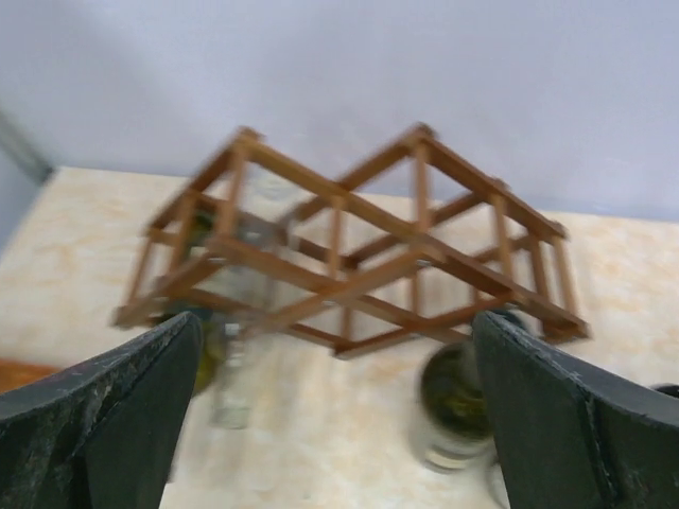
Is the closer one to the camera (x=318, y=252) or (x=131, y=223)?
(x=318, y=252)

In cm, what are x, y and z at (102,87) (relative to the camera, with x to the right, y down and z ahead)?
(-30.3, -21.4, 59.0)

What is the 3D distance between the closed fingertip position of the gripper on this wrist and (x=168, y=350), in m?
0.05

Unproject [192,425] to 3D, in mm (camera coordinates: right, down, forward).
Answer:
(-162, 189, 506)

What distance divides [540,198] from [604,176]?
0.08 m

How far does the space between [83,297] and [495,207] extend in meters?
0.53

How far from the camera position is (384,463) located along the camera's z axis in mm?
468

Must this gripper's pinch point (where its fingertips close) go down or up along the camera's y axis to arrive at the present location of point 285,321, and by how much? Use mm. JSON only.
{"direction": "down", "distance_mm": 41}

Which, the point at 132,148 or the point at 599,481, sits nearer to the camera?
the point at 599,481

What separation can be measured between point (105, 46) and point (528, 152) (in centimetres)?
51.1

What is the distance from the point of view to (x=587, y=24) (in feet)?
1.33

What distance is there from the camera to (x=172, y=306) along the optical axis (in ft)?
1.47

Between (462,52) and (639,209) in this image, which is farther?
(639,209)

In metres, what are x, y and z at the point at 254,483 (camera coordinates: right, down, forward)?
(-0.088, 0.235, 0.470)

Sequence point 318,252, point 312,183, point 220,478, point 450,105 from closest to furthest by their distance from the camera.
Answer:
point 312,183 → point 220,478 → point 450,105 → point 318,252

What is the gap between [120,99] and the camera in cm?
60.1

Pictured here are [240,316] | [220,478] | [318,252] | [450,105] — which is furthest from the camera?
[318,252]

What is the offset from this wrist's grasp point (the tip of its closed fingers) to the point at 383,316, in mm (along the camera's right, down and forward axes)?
(43, 38, 287)

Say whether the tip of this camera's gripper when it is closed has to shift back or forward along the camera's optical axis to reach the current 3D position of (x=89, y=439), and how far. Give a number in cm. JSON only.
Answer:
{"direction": "back", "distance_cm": 6.5}

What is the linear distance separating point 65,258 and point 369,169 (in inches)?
18.62

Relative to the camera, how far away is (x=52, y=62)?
0.57 m

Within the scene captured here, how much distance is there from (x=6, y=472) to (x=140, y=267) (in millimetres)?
490

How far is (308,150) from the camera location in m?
0.62

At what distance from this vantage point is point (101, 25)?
1.670 ft

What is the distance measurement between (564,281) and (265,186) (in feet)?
1.08

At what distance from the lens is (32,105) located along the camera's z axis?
25.37 inches

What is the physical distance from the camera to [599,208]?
0.60 m
